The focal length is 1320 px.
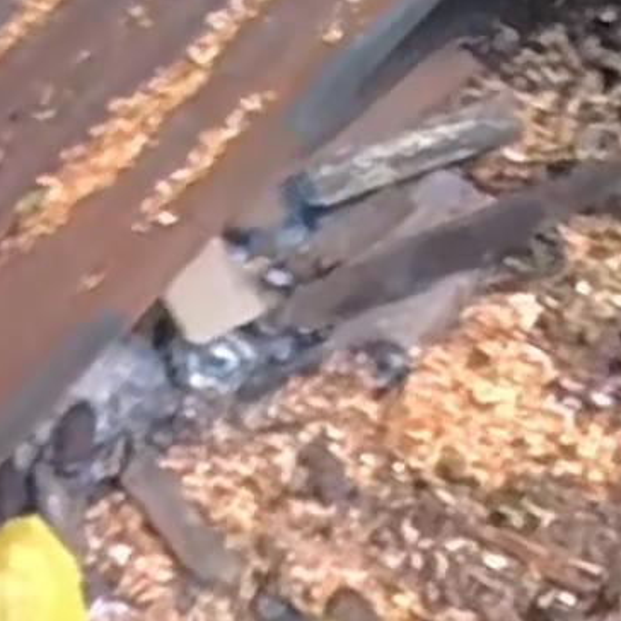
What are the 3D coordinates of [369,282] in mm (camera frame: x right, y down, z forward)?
(66, -32, 1485)

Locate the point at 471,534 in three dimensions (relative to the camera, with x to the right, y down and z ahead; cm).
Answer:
(16.9, 23.5, 141.2)

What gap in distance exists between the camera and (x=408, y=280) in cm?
148.7

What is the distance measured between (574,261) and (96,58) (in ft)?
2.058

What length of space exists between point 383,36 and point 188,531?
568 mm

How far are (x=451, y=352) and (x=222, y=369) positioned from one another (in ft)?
0.839

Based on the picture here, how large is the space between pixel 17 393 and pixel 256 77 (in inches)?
13.95

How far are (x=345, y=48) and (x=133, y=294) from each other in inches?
11.83

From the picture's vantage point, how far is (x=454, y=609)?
54.05 inches

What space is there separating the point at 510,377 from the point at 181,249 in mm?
494

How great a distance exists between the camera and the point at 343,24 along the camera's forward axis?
1197mm

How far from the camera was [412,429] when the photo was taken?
1.457 metres

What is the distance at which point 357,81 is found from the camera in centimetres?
119.1

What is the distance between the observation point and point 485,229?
149.6 cm

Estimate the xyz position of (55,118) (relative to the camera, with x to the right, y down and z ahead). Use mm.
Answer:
(-223, -168, 1141)

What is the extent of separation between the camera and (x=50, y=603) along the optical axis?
124.7 centimetres

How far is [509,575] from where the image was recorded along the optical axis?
1386mm

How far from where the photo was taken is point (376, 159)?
1.530m
